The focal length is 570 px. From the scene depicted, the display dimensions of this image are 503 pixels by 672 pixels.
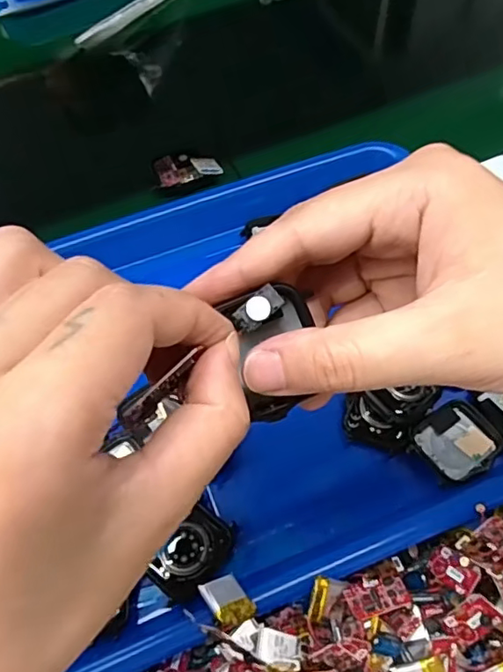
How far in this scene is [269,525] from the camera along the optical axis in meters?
0.296

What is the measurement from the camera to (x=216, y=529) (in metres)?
0.287

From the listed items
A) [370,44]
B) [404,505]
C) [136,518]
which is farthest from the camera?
[370,44]

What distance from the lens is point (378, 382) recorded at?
5.95 inches

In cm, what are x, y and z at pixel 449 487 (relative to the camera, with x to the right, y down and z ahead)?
(9.9, 7.6, 28.5)

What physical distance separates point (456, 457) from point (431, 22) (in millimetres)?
1859

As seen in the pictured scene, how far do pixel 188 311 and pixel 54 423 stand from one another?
0.160 feet

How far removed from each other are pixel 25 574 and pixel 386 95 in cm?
213.3

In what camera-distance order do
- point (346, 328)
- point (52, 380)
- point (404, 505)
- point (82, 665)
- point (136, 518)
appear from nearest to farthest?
1. point (52, 380)
2. point (136, 518)
3. point (346, 328)
4. point (82, 665)
5. point (404, 505)

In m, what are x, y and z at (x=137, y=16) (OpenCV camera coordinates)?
(-0.115, -0.322, 0.567)

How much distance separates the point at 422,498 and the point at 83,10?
0.622 metres

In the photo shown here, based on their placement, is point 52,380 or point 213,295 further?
point 213,295

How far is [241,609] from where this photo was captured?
0.245m

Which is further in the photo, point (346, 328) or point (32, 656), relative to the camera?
point (346, 328)

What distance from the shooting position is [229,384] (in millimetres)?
149

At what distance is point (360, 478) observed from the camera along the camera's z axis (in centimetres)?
30.2

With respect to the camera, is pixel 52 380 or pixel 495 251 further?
pixel 495 251

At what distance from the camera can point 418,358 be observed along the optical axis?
14.8 centimetres

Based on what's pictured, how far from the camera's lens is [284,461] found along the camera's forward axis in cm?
31.0

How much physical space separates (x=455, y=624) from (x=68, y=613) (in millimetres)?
190

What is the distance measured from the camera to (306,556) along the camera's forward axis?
0.288 m

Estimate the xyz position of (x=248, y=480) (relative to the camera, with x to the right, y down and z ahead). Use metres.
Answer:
(-0.002, 0.077, 0.305)

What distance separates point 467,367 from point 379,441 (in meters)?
0.166
